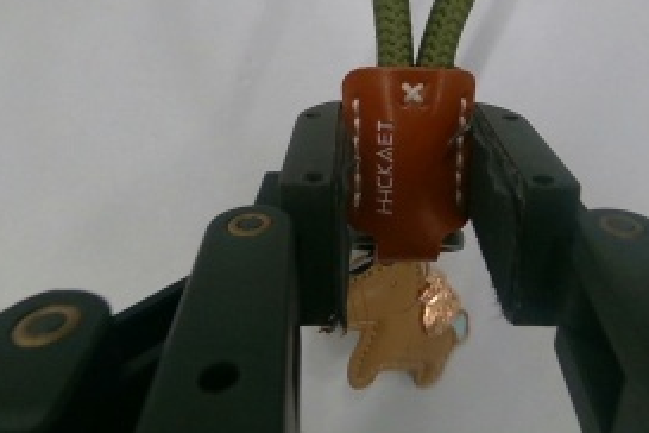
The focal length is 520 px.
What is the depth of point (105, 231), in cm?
15.6
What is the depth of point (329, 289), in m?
0.079
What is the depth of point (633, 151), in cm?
17.4
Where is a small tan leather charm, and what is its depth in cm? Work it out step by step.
Position in the image: (402, 334)
Opposite edges: (348, 325), (455, 325)
Apparent span = 455 - 348 = 107 px
Physical span ≈ 3.4 cm
Distance = focal length * physical span / apparent span = 520 * 3.4 / 107 = 16.5 cm
